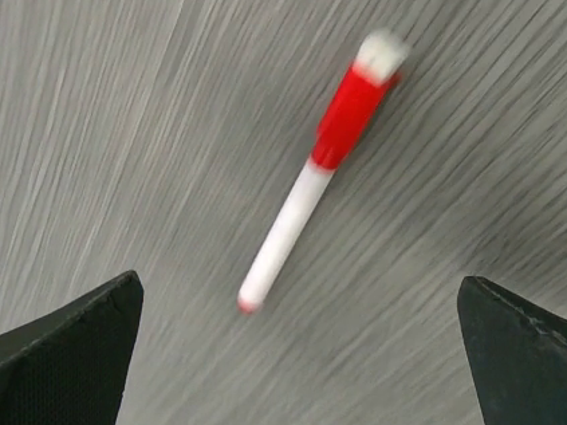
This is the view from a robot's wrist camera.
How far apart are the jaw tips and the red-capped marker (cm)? 6
